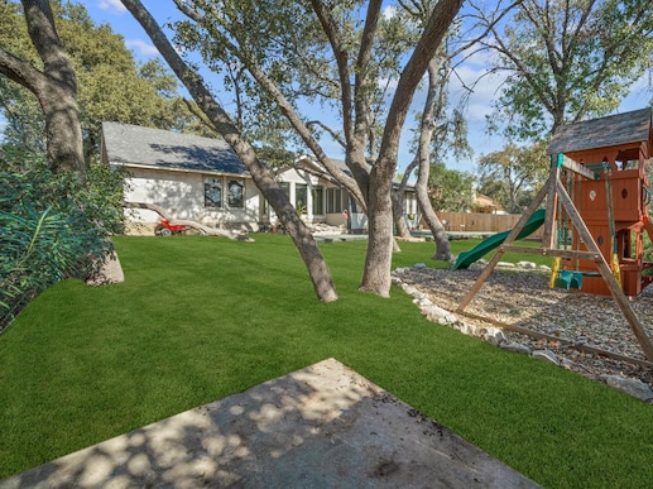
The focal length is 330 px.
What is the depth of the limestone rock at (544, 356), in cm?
355.5
